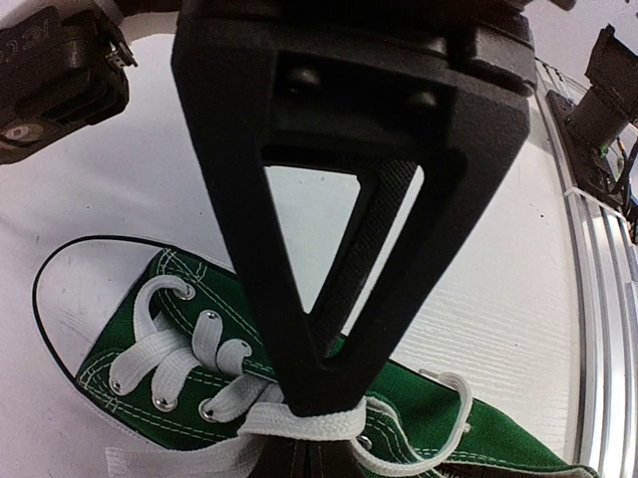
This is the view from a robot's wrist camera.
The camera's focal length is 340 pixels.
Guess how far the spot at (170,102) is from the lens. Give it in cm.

25.3 centimetres

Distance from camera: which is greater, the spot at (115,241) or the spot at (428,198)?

the spot at (115,241)

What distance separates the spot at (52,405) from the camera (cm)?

12.2 centimetres

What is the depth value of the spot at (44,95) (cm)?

5.4 centimetres

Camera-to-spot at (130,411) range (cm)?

10.1 centimetres

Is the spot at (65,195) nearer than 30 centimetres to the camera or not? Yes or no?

yes

